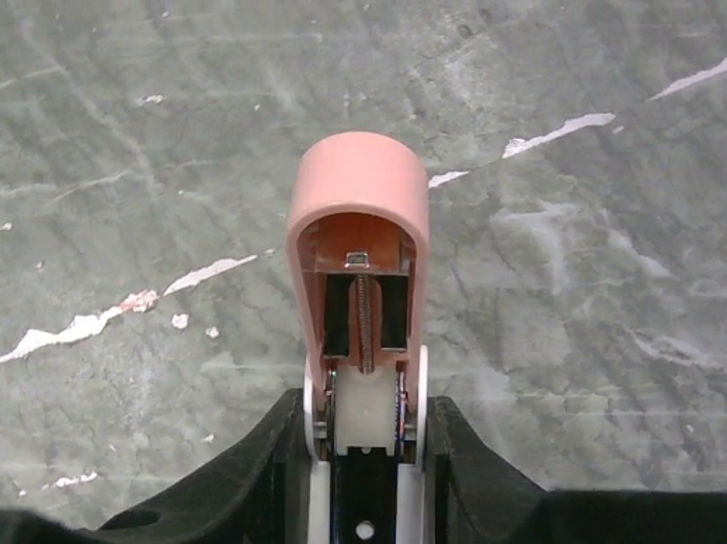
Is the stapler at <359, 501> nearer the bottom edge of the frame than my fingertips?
Yes.
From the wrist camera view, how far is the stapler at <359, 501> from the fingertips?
2.4 centimeters.
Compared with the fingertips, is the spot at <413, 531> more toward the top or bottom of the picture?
Bottom.
